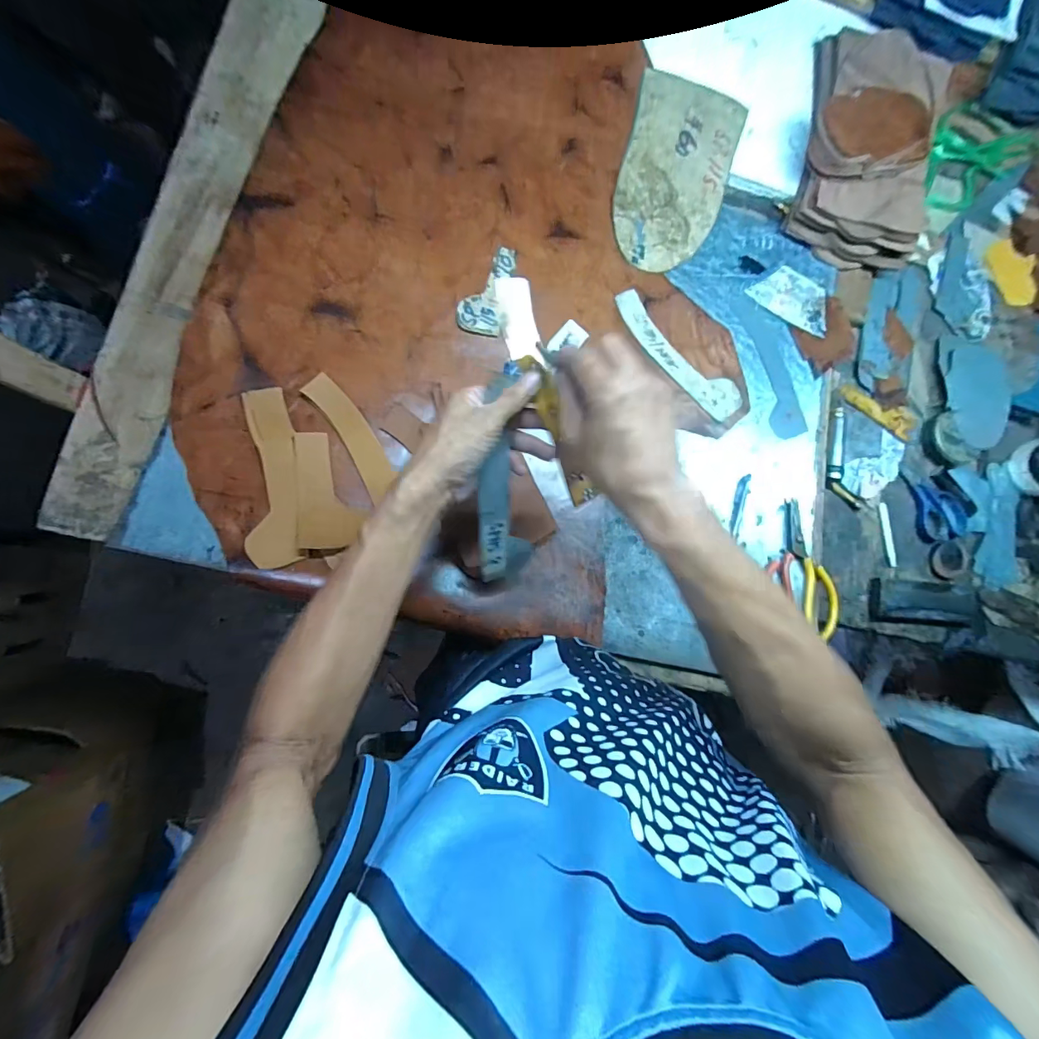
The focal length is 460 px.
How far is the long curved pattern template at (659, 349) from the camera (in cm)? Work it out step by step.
Edges: (616, 295), (739, 418)
Real size parallel to the image plane ≈ 22.3 cm
Size in pixels = sqrt((739 - 616)^2 + (418 - 295)^2) = 174 px
Depth = focal length * real size / size in pixels = 460 * 22.3 / 174 = 59.0 cm
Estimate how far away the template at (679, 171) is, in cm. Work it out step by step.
Edges: (696, 83), (642, 271)
Real size parallel to the image plane ≈ 26.3 cm
Size in pixels = sqrt((696 - 642)^2 + (271 - 83)^2) = 196 px
Depth = focal length * real size / size in pixels = 460 * 26.3 / 196 = 61.7 cm
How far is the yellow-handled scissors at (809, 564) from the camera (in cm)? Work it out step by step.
Edges: (793, 498), (830, 641)
Real size parallel to the image plane ≈ 18.3 cm
Size in pixels = sqrt((830 - 793)^2 + (641 - 498)^2) = 148 px
Depth = focal length * real size / size in pixels = 460 * 18.3 / 148 = 56.9 cm
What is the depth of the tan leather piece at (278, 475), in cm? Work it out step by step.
Edges: (264, 388), (273, 570)
Real size parallel to the image plane ≈ 19.2 cm
Size in pixels = sqrt((273 - 264)^2 + (570 - 388)^2) = 182 px
Depth = focal length * real size / size in pixels = 460 * 19.2 / 182 = 48.5 cm
